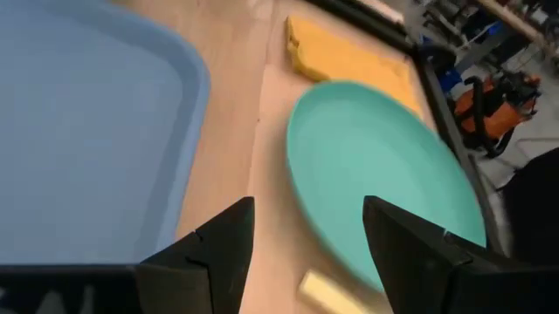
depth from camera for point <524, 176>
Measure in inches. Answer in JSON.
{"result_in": 83.9}

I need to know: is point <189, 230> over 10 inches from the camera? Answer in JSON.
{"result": false}

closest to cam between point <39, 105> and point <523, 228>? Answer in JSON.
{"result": "point <39, 105>"}

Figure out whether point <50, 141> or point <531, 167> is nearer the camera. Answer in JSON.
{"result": "point <50, 141>"}

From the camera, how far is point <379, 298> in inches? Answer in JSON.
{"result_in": 9.6}

